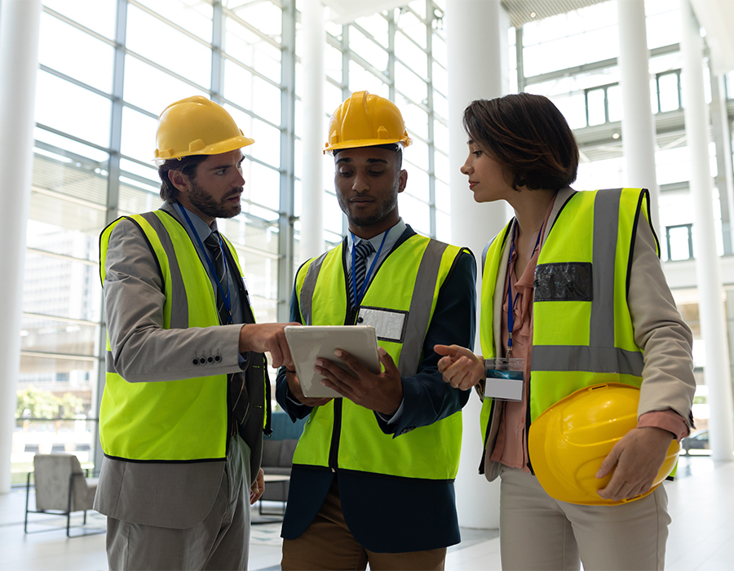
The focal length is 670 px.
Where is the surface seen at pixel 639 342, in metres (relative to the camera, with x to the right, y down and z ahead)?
(0.70, 0.15, 1.72)

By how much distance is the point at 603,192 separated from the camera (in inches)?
74.4

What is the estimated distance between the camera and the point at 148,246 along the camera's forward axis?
7.15 ft

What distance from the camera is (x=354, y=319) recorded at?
2244 mm

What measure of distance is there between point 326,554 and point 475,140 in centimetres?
138

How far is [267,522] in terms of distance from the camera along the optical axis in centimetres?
806

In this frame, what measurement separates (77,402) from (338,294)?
1022 centimetres

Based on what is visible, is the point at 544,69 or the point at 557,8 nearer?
the point at 557,8

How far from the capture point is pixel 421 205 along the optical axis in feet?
65.1

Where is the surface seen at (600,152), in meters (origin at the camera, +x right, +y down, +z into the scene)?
(8.62, -4.89, 24.73)

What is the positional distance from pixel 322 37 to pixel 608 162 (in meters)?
14.2

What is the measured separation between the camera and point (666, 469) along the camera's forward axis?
160cm

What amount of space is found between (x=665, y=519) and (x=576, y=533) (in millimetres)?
225

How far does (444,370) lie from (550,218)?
0.55 m

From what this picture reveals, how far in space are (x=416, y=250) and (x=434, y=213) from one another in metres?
18.2

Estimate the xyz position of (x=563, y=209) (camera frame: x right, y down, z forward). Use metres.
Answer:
(0.57, -0.22, 1.96)

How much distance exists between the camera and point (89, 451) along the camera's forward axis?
1110cm

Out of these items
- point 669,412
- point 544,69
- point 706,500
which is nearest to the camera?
point 669,412

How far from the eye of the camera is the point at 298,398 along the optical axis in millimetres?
2211

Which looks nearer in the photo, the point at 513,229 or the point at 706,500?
the point at 513,229

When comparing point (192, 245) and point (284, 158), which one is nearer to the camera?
point (192, 245)

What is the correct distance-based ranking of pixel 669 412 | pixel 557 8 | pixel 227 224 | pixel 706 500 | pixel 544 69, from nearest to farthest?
pixel 669 412
pixel 706 500
pixel 227 224
pixel 557 8
pixel 544 69

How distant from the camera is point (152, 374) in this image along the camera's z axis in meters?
1.96
